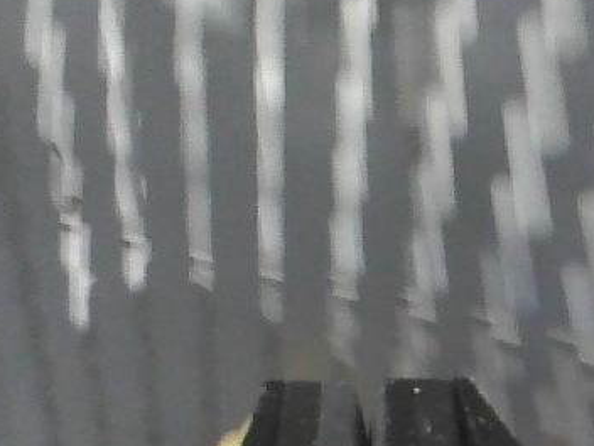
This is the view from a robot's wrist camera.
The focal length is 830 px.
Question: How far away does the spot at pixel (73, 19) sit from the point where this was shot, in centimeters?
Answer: Depth: 18 cm.

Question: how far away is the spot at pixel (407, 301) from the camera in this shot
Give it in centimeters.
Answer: Maybe 18 cm.

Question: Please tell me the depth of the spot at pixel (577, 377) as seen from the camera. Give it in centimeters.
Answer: Around 17 cm.

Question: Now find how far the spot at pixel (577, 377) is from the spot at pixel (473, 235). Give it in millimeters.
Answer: 37 mm

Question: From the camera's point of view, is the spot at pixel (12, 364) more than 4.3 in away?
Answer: yes

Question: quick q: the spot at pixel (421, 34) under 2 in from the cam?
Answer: no

